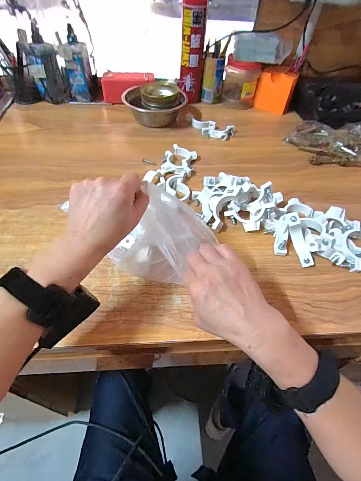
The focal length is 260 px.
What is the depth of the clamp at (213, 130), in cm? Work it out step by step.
Opposite edges: (191, 125), (234, 133)
Physical size ≈ 11.6 cm
Apparent size = √((234 − 191)² + (133 − 125)²) = 44 px
Distance from the camera = focal length × physical size / apparent size = 260 × 11.6 / 44 = 68.5 cm
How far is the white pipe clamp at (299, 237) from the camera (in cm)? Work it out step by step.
Opposite edges: (290, 213), (308, 267)
Physical size ≈ 9.4 cm
Apparent size = √((308 − 290)² + (267 − 213)²) = 57 px
Distance from the camera = focal length × physical size / apparent size = 260 × 9.4 / 57 = 42.9 cm
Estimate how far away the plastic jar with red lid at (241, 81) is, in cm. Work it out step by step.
Opposite edges: (245, 62), (233, 108)
Physical size ≈ 14.1 cm
Apparent size = √((245 − 233)² + (108 − 62)²) = 48 px
Distance from the camera = focal length × physical size / apparent size = 260 × 14.1 / 48 = 76.4 cm
